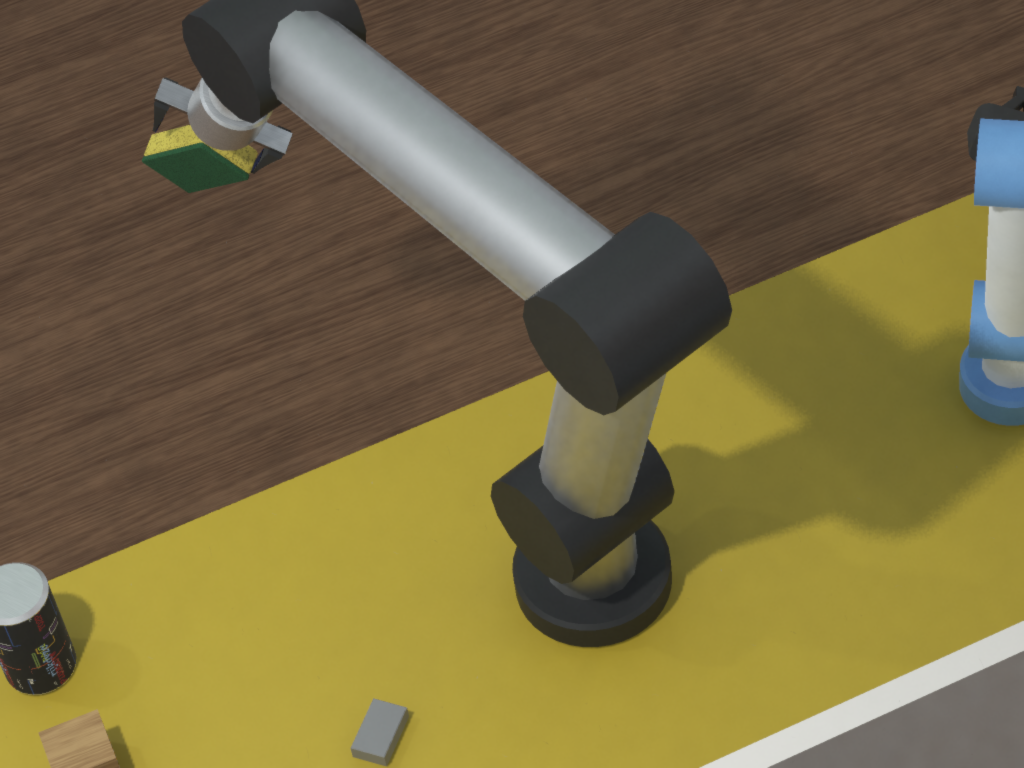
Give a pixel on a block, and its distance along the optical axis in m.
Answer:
(379, 732), 2.471 m

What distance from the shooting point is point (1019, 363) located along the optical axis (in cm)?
258.6

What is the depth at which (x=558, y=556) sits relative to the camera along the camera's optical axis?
7.939ft

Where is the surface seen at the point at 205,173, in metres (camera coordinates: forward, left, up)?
(2.717, 0.294, 0.202)

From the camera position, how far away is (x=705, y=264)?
2.130 m

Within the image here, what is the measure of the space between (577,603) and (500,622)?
8.0cm

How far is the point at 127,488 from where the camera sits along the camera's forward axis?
3573 mm

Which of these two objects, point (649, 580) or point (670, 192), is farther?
point (670, 192)

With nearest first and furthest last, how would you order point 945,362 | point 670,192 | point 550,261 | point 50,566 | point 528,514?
point 550,261 → point 528,514 → point 945,362 → point 50,566 → point 670,192

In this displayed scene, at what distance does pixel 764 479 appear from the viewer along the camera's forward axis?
2.620 metres

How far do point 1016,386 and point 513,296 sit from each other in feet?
3.922

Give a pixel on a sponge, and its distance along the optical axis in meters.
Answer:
(196, 160), 2.696 meters

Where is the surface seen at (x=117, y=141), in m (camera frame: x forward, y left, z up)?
(3.951, 0.550, 0.338)

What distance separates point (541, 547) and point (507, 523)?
0.048 meters

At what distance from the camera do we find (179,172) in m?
2.733

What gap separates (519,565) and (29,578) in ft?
1.423

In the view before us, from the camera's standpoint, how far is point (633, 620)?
2.504 meters

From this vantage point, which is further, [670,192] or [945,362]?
[670,192]

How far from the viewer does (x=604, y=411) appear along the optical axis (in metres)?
2.152
